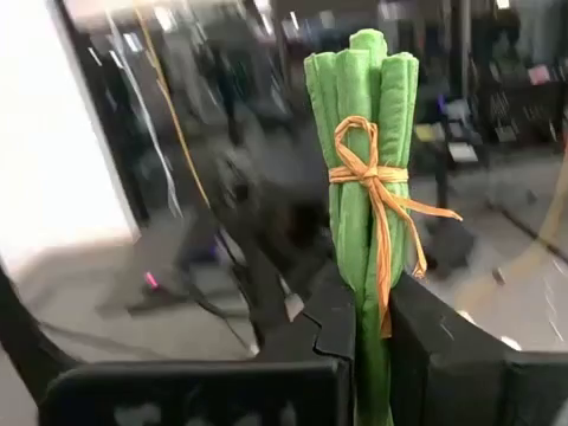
Relative to the camera, the spot at pixel 368,185 sits at a depth of 0.09 m.
The direct distance between the spot at pixel 30,253 and the spot at pixel 182,194 works out to 1.29 m.
Between the spot at pixel 199,58 and the spot at pixel 223,278, the greater distance from the camera belongs to the spot at pixel 199,58.
